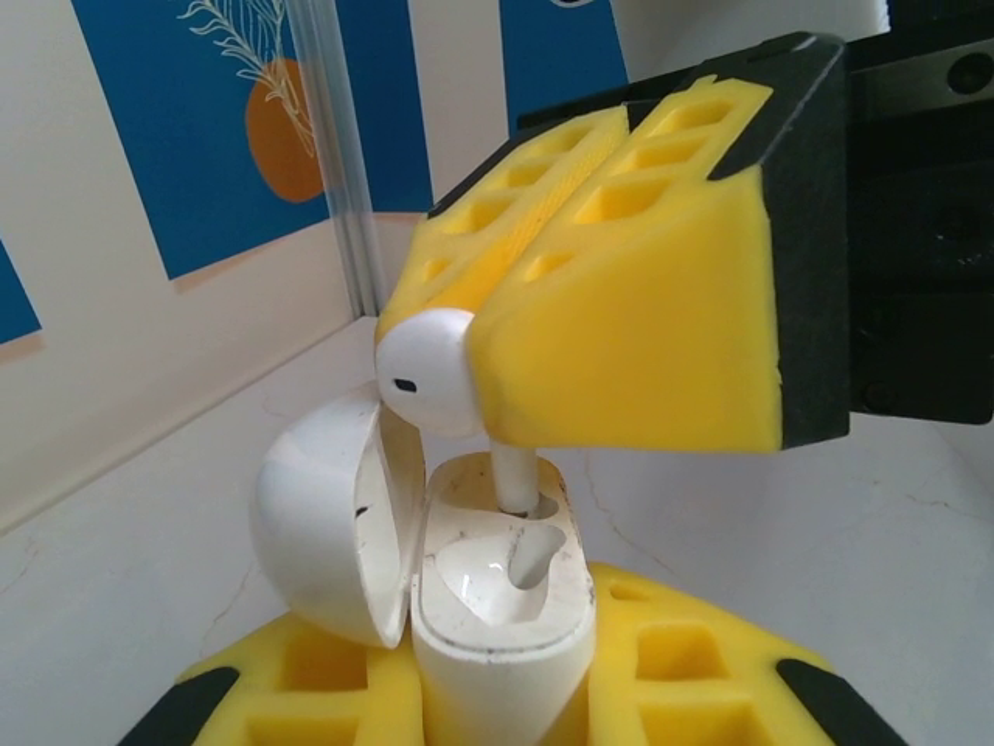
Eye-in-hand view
> If the lid were pushed directly toward the centre of the photo, which way would it move in the image, left or right?
right
> If this photo were cut into a left photo and a right photo, which one, left or right, would the lid mostly be missing from?
right
